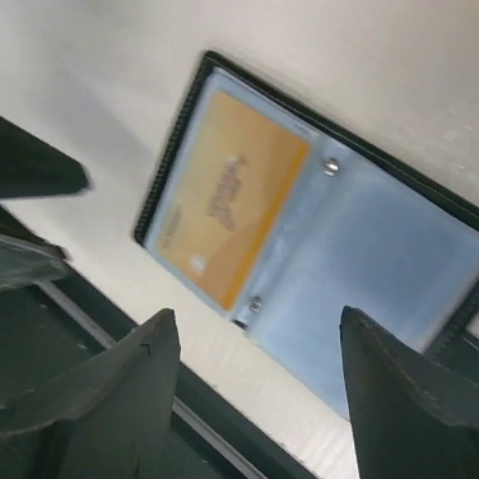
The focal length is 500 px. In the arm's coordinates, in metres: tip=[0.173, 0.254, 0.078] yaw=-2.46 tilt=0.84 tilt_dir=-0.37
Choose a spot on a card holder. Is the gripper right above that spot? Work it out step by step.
Card holder: pixel (291, 222)
Where the gripper would land: (328, 283)
Offset right in the picture ≈ -0.019 m
Offset up in the picture ≈ 0.023 m
Picture right, in the arm's axes = (cos(yaw), sin(yaw)) = (cos(-2.46), sin(-2.46)) = (-0.777, -0.630)
Picture up, in the arm's axes = (-sin(yaw), cos(yaw)) = (0.630, -0.777)
Move = offset right × picture right + offset up × picture up = -0.019 × (-0.777, -0.630) + 0.023 × (0.630, -0.777) = (0.029, -0.006) m
Target = tip + move = (0.173, 0.254) + (0.029, -0.006) = (0.202, 0.248) m
Length of the move = √(0.029² + (-0.006)²) = 0.030 m
Lined up (within 0.02 m)? 0.030 ≥ 0.02, so no
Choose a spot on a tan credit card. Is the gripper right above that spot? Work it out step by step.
Tan credit card: pixel (245, 164)
Where the gripper would land: (328, 283)
Offset right in the picture ≈ -0.040 m
Offset up in the picture ≈ 0.046 m
Picture right, in the arm's axes = (cos(yaw), sin(yaw)) = (cos(-2.46), sin(-2.46)) = (-0.777, -0.630)
Picture up, in the arm's axes = (-sin(yaw), cos(yaw)) = (0.630, -0.777)
Move = offset right × picture right + offset up × picture up = -0.040 × (-0.777, -0.630) + 0.046 × (0.630, -0.777) = (0.060, -0.011) m
Target = tip + move = (0.173, 0.254) + (0.060, -0.011) = (0.233, 0.243) m
Length of the move = √(0.060² + (-0.011)²) = 0.061 m
Lined up (within 0.02 m)? 0.061 ≥ 0.02, so no
